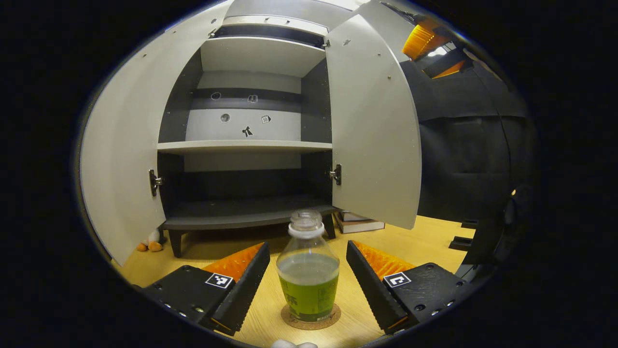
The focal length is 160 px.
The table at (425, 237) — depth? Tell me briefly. Roughly 14 inches.
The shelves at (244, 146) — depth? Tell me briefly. Roughly 12 inches.
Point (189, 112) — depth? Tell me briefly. Roughly 16 inches.
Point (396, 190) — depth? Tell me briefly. Roughly 10 inches.
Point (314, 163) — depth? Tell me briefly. Roughly 21 inches.
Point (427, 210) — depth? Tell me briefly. Roughly 33 inches.
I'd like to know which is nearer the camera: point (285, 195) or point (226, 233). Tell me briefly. Point (226, 233) is closer to the camera.
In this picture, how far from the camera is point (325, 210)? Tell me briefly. 16 inches from the camera.
